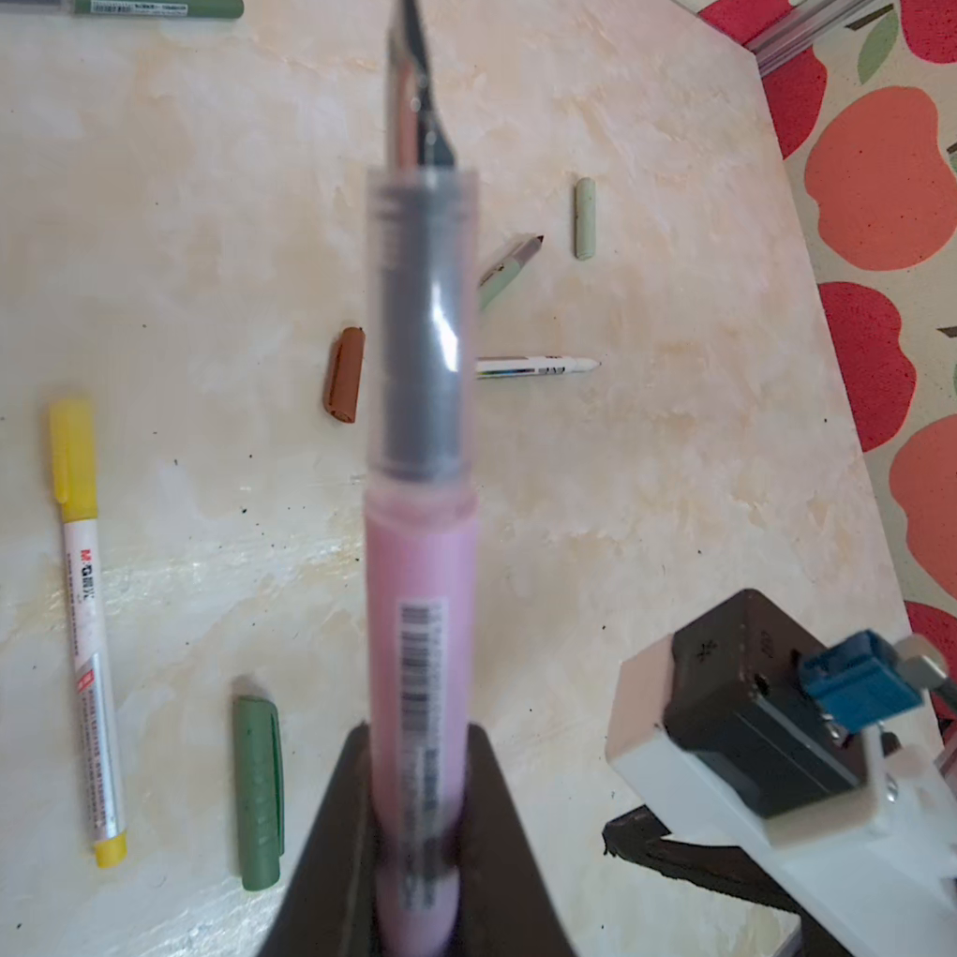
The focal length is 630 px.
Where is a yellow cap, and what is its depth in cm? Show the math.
Location: (74, 436)
Edge pixels: (70, 399), (76, 520)
Span in pixels = √((76 - 70)² + (520 - 399)²) = 121 px
Physical span ≈ 3.9 cm
Depth = focal length × physical span / span in pixels = 630 × 3.9 / 121 = 20.3 cm
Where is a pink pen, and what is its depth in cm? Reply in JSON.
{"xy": [418, 193], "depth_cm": 5.2}
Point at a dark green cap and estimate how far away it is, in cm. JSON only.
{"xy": [255, 713], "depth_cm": 22.8}
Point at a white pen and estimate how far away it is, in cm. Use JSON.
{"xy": [493, 366], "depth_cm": 34.5}
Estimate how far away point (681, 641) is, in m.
0.152
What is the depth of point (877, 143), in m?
0.692
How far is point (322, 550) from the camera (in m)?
0.271
